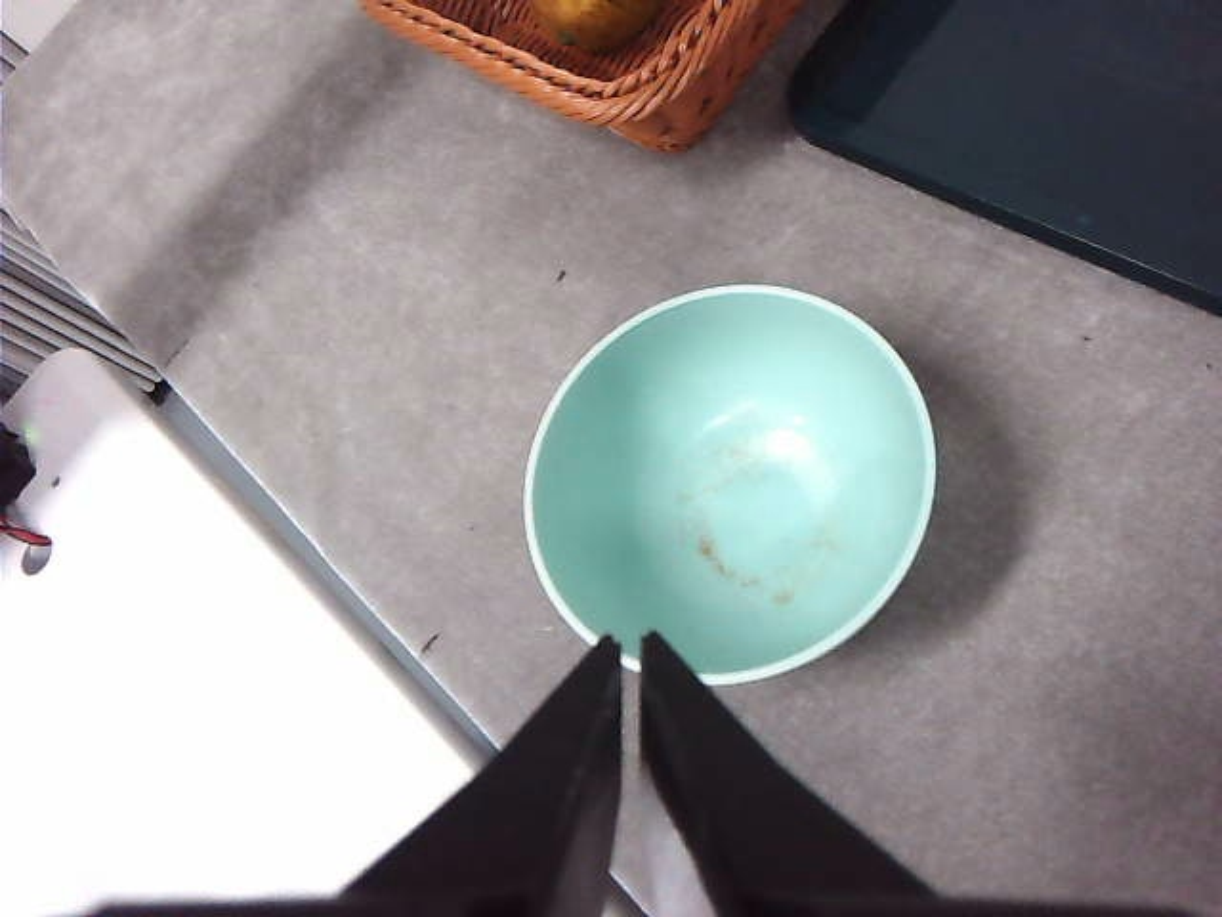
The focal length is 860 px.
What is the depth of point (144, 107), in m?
0.519
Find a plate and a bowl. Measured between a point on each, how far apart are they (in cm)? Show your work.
Plate: at (1039, 106), depth ≈ 30.5 cm
Bowl: at (730, 478), depth ≈ 30.2 cm
Offset in the image plane ≈ 17.1 cm
Depth offset = 30.5 - 30.2 = 0.3 cm
Total distance = √(offset in the image plane² + depth offset²) = √(17.1² + 0.3²) = 17.1 cm
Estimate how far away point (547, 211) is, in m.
0.376
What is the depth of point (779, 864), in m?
0.070
